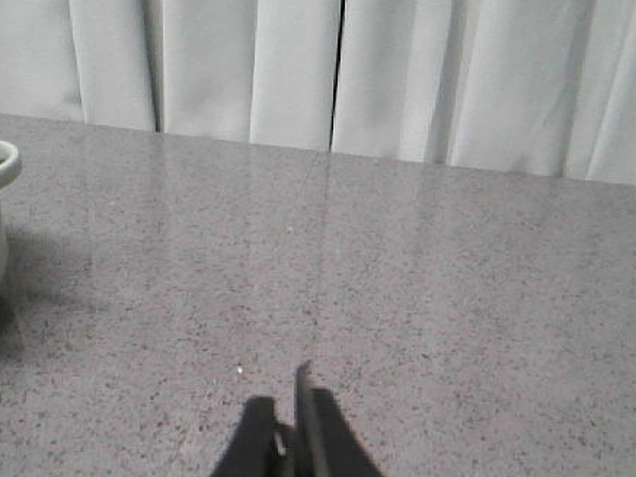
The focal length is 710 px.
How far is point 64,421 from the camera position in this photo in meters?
0.375

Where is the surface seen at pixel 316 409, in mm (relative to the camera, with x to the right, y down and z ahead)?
(0, 25, 105)

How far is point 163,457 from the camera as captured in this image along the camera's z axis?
357 millimetres

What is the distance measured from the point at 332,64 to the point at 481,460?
48.1 cm

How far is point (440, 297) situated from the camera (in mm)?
521

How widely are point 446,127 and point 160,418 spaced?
0.491 m

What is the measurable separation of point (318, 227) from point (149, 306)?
0.182 metres

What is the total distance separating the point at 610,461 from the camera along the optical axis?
38.4 cm

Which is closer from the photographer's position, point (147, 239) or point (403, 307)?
point (403, 307)

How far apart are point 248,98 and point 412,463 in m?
0.513

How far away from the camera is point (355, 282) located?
53.2 cm

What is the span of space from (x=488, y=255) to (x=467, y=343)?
0.450 feet

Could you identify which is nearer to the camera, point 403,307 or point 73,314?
point 73,314

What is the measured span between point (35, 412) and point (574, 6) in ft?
1.899

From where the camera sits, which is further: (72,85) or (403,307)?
(72,85)

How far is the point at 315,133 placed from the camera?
30.85 inches

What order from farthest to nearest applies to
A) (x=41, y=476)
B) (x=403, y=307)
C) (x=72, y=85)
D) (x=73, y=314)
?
(x=72, y=85) > (x=403, y=307) > (x=73, y=314) > (x=41, y=476)

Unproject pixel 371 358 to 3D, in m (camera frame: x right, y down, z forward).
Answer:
(0.033, 0.075, 0.449)

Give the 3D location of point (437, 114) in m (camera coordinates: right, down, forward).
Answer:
(0.123, -0.128, 0.752)

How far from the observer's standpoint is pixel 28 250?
538 millimetres

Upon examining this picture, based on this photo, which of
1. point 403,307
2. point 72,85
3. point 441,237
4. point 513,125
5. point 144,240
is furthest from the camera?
point 72,85

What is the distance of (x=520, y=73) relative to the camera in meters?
0.716

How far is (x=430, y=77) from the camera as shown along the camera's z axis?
73.4cm
